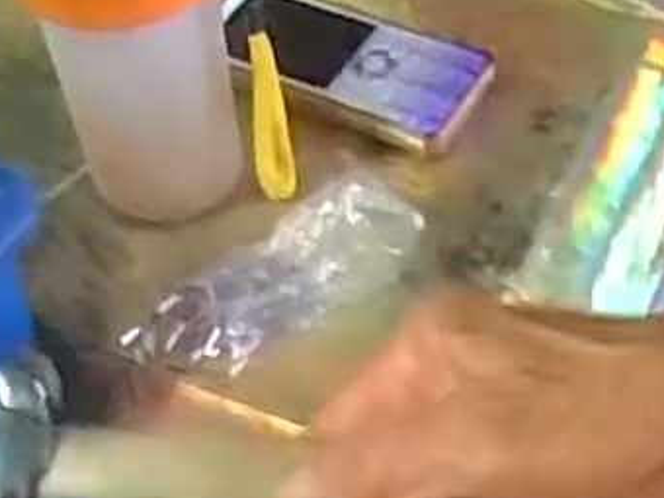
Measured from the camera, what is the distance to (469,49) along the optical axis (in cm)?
56.1

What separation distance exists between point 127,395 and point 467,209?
0.149 metres

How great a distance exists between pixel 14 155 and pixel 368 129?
148mm

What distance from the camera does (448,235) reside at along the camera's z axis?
1.698 ft

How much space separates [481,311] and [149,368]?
8.29 inches

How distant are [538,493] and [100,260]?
0.907 feet

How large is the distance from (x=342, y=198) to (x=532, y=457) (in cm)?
23.8

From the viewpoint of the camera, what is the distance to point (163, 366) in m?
0.492

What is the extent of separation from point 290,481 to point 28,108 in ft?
1.021

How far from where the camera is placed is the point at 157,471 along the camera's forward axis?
12.79 inches

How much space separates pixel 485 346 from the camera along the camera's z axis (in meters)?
0.300

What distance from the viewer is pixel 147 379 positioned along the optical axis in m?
0.483

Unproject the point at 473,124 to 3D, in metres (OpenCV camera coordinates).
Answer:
(0.057, -0.050, 0.551)

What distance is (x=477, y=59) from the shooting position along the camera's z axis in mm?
558

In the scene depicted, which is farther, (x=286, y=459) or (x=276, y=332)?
(x=276, y=332)

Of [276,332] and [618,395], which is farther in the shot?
[276,332]

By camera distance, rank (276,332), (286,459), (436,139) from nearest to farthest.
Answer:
1. (286,459)
2. (276,332)
3. (436,139)

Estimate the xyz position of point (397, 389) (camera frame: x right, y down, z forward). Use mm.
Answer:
(15, 32, 313)

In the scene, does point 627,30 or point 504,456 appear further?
point 627,30

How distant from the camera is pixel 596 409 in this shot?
28.0 centimetres

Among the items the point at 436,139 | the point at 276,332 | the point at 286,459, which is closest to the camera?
the point at 286,459

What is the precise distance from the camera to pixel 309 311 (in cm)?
49.3

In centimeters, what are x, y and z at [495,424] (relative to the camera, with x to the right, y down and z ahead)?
(3.4, 3.6, 28.4)
